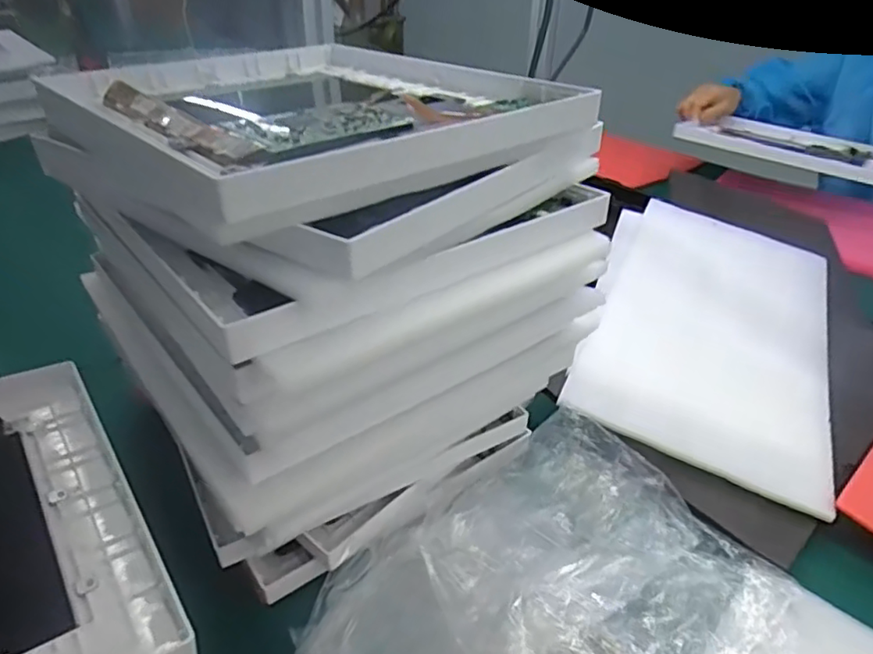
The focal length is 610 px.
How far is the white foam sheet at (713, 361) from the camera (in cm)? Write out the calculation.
Endpoints: (557, 397), (834, 491)
Real size: about 30.2 cm
Size in the image = sqrt((834 - 557)^2 + (491 - 397)^2) = 293 px
Depth = focal length * real size / size in the image = 610 * 30.2 / 293 = 62.9 cm
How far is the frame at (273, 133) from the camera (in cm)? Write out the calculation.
Endpoints: (38, 158), (601, 98)
Real size: about 38.2 cm
Size in the image = sqrt((601 - 38)^2 + (158 - 98)^2) = 566 px
Depth = focal length * real size / size in the image = 610 * 38.2 / 566 = 41.2 cm
